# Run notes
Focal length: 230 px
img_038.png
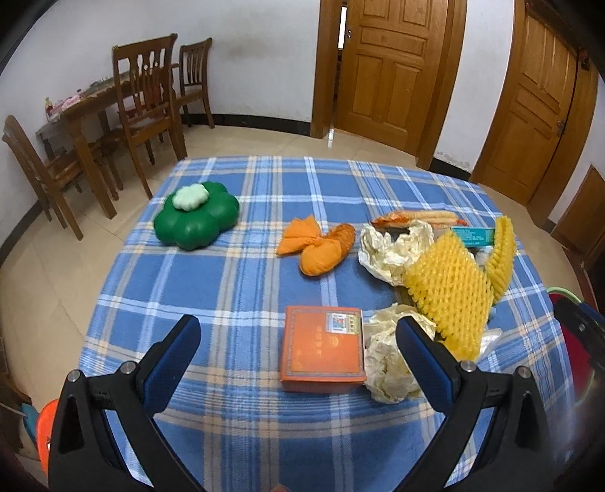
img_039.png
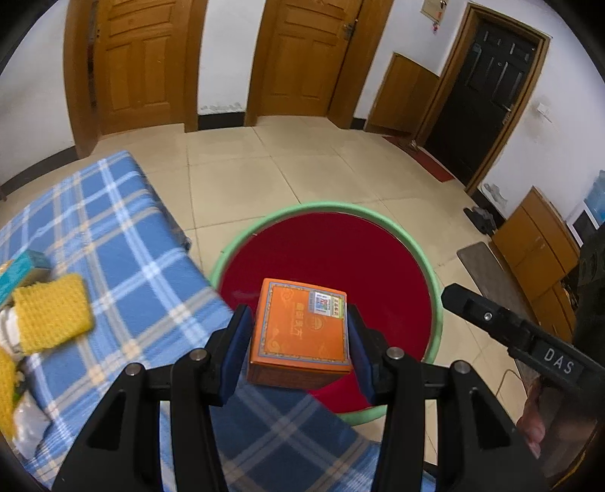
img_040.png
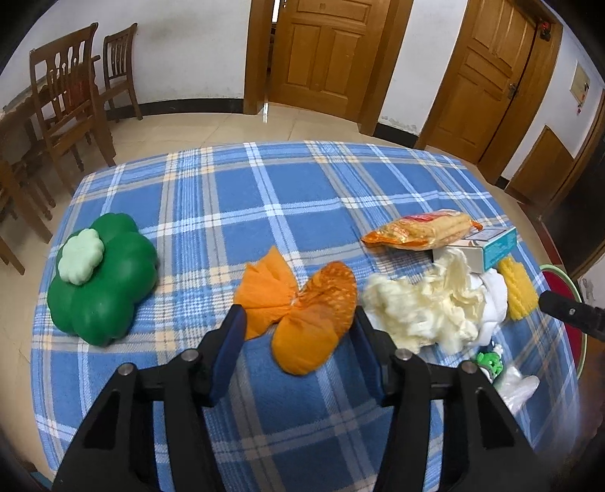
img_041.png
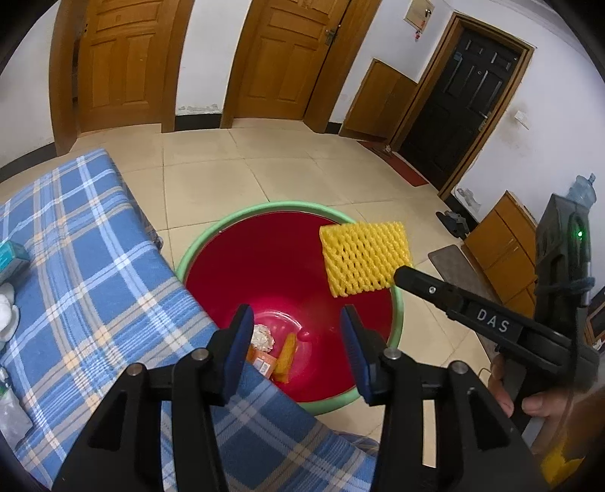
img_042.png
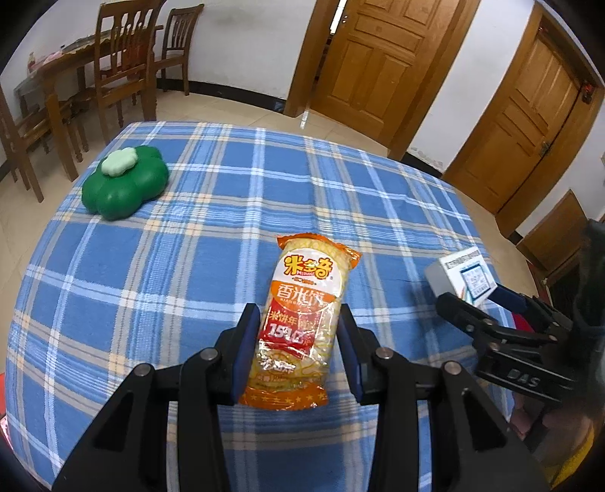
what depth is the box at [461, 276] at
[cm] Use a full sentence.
The box at [461, 276] appears at a camera distance of 15.0 cm.
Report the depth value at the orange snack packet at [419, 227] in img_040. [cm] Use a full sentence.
The camera sees the orange snack packet at [419, 227] in img_040 at a depth of 14.6 cm.
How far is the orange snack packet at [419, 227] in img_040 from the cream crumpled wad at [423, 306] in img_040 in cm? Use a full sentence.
A string stretched from the orange snack packet at [419, 227] in img_040 to the cream crumpled wad at [423, 306] in img_040 would measure 6.0 cm.
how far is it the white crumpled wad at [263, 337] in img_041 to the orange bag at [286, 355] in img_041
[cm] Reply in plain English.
Straight-line distance, the white crumpled wad at [263, 337] in img_041 to the orange bag at [286, 355] in img_041: 5.2 cm.
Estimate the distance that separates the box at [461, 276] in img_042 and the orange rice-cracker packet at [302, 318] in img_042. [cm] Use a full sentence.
distance from the box at [461, 276] in img_042 to the orange rice-cracker packet at [302, 318] in img_042 is roughly 13.4 cm
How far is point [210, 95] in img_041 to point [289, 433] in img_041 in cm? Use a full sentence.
The vector from point [210, 95] in img_041 to point [289, 433] in img_041 has a length of 177.2 cm.
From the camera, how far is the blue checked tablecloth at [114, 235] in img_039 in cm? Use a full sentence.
The depth of the blue checked tablecloth at [114, 235] in img_039 is 16.9 cm.
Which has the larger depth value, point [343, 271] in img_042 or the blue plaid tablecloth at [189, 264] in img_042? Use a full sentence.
As for point [343, 271] in img_042 and the blue plaid tablecloth at [189, 264] in img_042, the farther away is the blue plaid tablecloth at [189, 264] in img_042.
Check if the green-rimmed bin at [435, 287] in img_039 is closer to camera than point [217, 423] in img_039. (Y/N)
N
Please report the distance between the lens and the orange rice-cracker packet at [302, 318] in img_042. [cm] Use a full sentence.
Looking through the camera, the orange rice-cracker packet at [302, 318] in img_042 is about 10.5 cm away.
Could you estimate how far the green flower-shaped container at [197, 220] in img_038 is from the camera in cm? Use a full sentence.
Looking through the camera, the green flower-shaped container at [197, 220] in img_038 is about 20.6 cm away.
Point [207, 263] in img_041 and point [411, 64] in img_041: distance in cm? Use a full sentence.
Measured in 3D, the distance from point [207, 263] in img_041 to point [411, 64] in img_041 is 263.5 cm.
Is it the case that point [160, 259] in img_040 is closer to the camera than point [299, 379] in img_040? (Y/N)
N
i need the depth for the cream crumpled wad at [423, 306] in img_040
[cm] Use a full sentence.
In camera coordinates, the cream crumpled wad at [423, 306] in img_040 has a depth of 11.1 cm.
